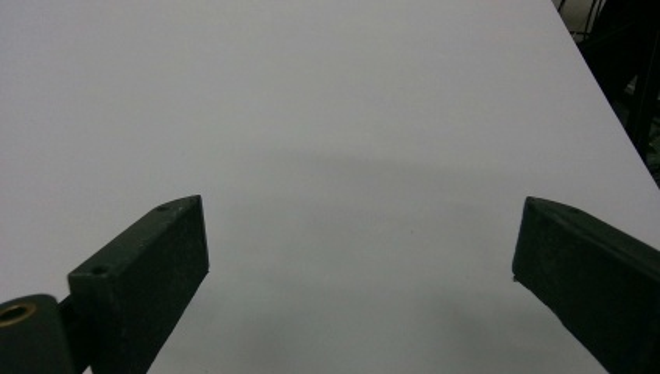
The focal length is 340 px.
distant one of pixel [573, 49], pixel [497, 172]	Pixel [573, 49]
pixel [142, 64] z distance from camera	8.1 in
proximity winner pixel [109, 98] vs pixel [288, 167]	Pixel [288, 167]
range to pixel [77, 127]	6.7 in
